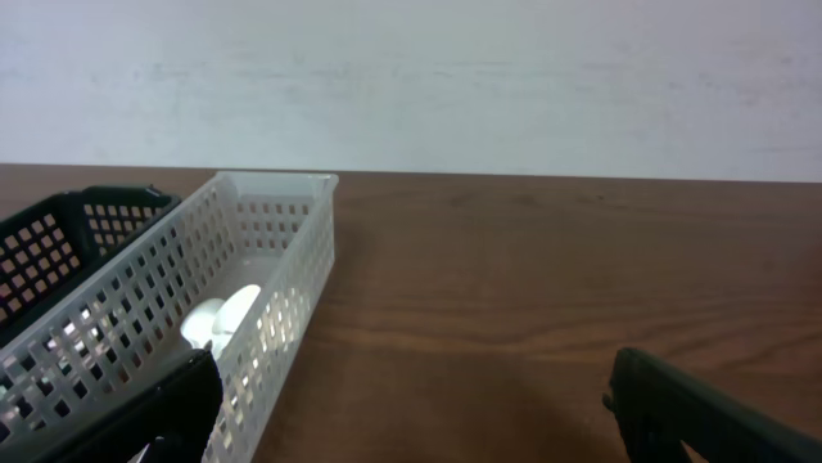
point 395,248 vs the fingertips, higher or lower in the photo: higher
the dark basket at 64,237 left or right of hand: left
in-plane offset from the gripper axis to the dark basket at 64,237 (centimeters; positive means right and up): (-31, -9)
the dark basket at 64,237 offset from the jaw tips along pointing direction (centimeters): 26
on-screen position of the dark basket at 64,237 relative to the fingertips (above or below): above
